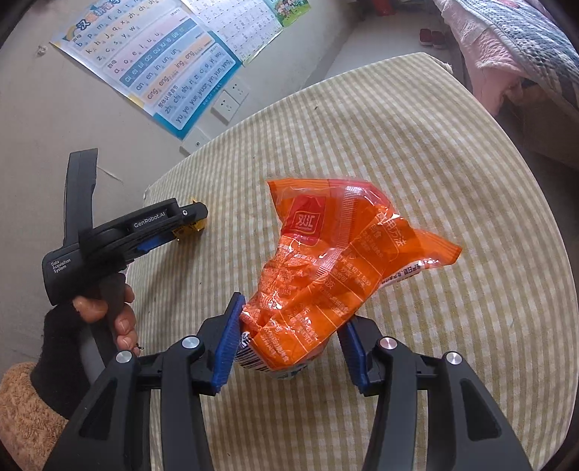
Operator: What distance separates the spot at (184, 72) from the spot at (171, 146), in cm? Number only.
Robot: 24.5
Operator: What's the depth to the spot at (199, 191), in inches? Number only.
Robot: 11.6
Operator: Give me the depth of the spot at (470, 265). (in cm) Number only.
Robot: 11.0
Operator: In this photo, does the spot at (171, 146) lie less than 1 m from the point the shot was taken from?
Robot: Yes
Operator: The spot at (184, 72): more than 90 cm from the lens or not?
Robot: No
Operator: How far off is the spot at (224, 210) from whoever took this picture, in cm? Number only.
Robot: 24.6
